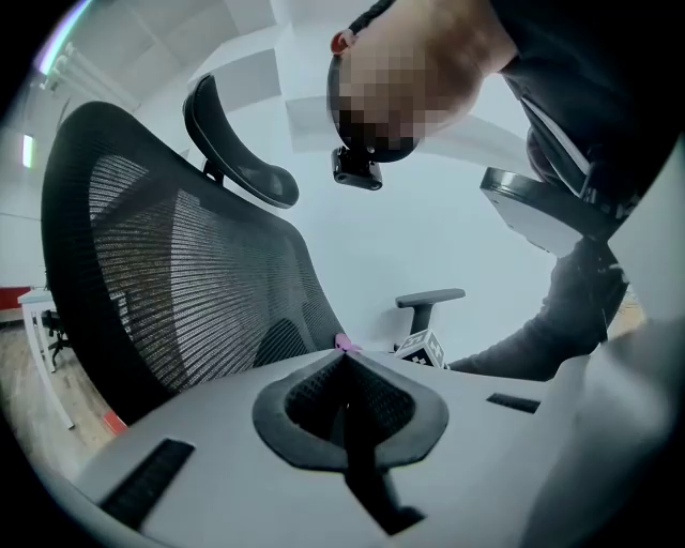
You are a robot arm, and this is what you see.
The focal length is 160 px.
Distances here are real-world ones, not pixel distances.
The Euclidean distance from the spot at pixel 399,278 to the spot at pixel 457,319 measures 0.31 meters.
Looking at the spot at pixel 399,278 and the armrest near 430,300, what sits nearer the lens is the armrest near 430,300.
The depth of the spot at pixel 365,283 is 0.57 meters.
Measured point to point, the spot at pixel 365,283 and the armrest near 430,300 are 0.23 meters apart.
